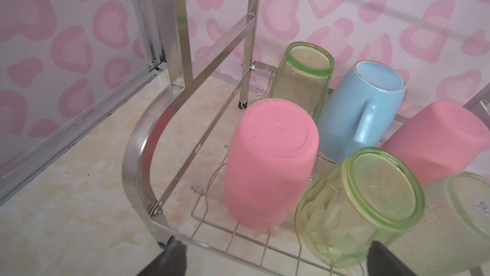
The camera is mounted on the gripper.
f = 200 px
Q1. sideways and vertical correction to aim the gripper at the rack located at (189, 73)?
A1. 0.060 meters to the left; 0.062 meters up.

Q2. sideways and vertical correction to aim the gripper at the round pink plastic cup located at (273, 151)?
A2. 0.001 meters to the right; 0.023 meters up.

Q3. sideways and vertical correction to aim the gripper at the handle located at (372, 104)?
A3. 0.102 meters to the right; 0.026 meters up.

Q4. How far is it, along the gripper's heading, from the fingertips to the rack located at (189, 73)?
A4. Approximately 0.092 meters.

